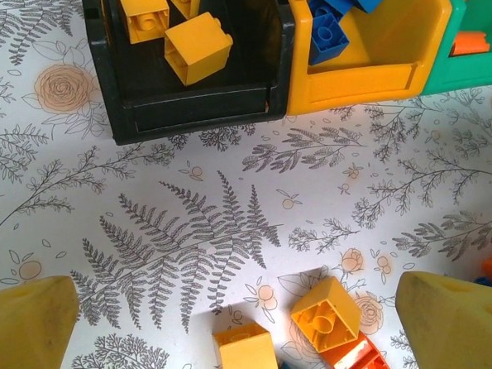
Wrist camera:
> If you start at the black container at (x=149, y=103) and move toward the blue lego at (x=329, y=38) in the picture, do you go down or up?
up
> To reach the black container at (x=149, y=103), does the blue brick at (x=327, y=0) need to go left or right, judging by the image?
left
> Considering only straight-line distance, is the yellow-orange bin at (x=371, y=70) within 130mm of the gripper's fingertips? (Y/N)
N.
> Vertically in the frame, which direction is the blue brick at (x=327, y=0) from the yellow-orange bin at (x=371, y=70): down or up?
up
